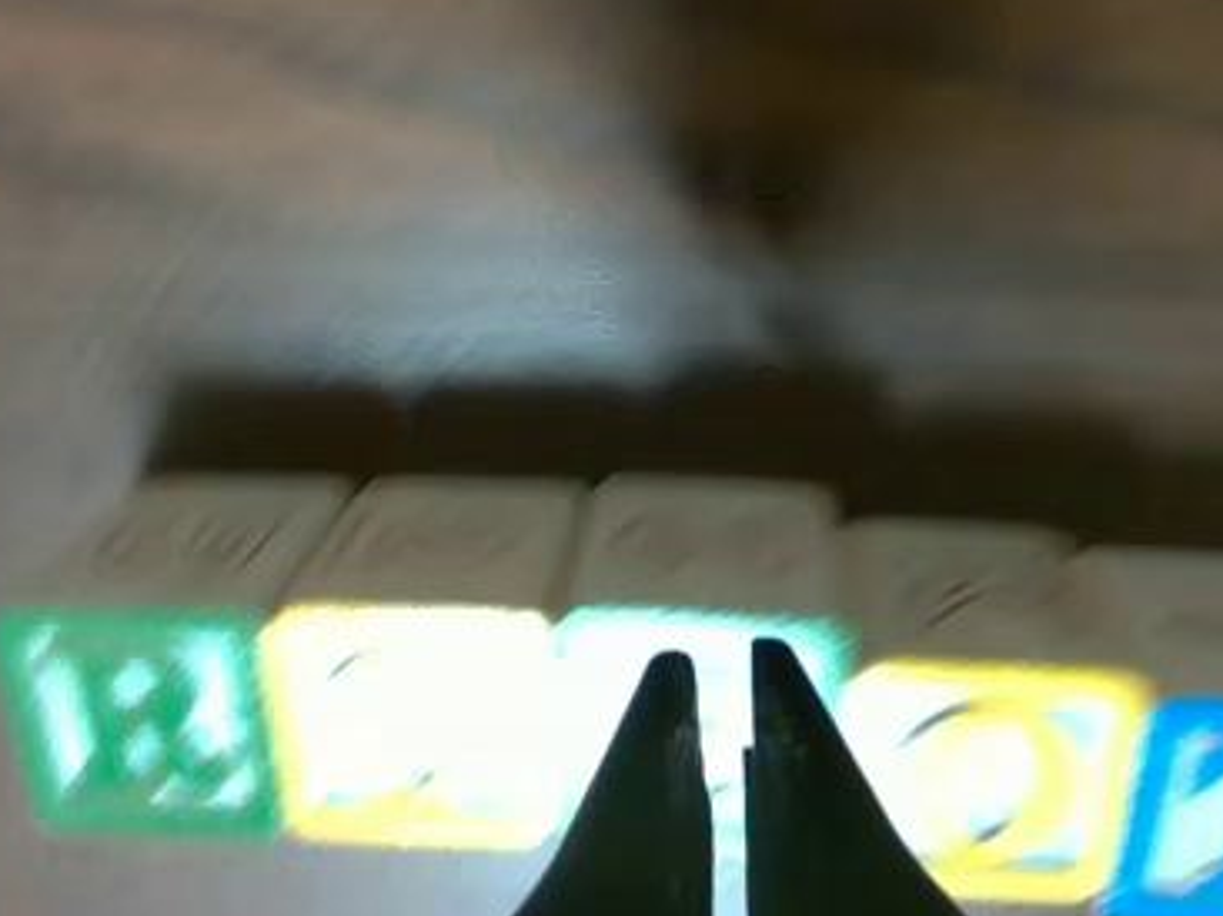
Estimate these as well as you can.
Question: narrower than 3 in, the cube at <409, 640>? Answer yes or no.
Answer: Yes

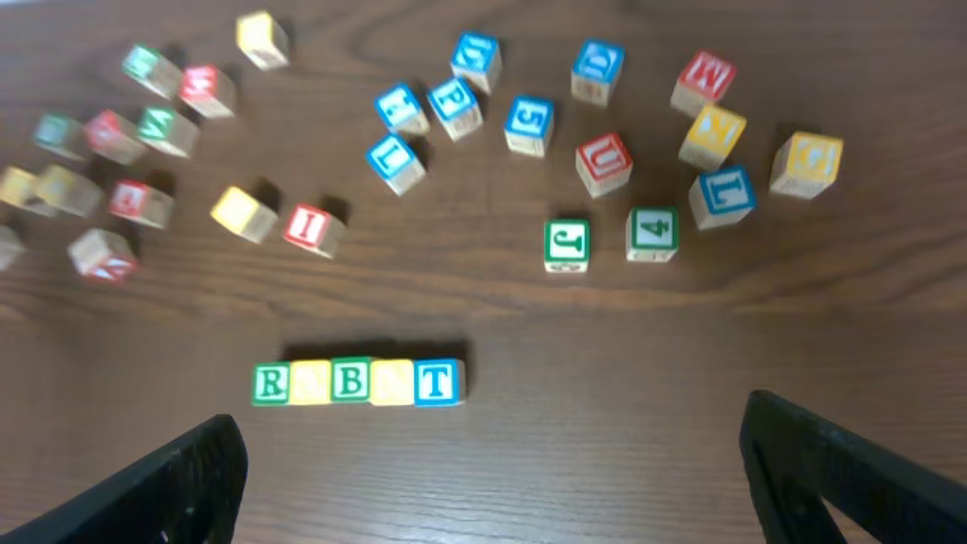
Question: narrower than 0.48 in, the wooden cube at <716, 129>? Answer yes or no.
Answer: No

